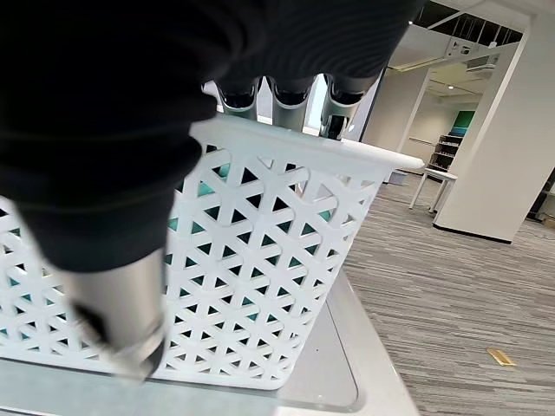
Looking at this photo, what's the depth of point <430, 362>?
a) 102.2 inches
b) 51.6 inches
b
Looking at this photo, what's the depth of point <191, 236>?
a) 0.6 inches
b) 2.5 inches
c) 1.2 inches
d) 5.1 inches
d
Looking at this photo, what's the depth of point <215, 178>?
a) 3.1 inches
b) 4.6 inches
b
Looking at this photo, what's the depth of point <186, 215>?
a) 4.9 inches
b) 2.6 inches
a
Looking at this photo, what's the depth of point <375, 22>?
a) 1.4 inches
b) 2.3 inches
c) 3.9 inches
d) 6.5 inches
b
